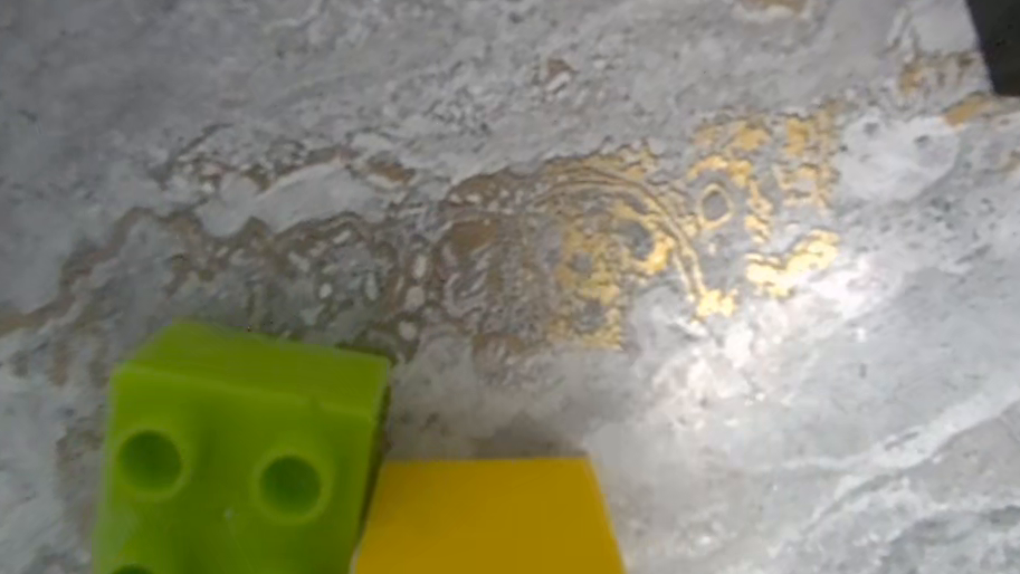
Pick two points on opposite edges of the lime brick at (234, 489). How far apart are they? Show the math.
Real span: about 2.8 cm
Edges: (104, 467), (364, 511)
Apparent span = sqrt((364 - 104)^2 + (511 - 467)^2) = 264 px
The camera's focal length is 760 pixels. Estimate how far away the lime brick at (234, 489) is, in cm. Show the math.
Distance from the camera = focal length * real span / apparent span = 760 * 2.8 / 264 = 8.1 cm
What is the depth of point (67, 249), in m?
0.093
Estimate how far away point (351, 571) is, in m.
0.080
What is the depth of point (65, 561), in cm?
10.3
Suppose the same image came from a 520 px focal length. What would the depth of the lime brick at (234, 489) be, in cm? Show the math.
Distance from the camera = focal length * real span / apparent span = 520 * 2.8 / 264 = 5.5 cm
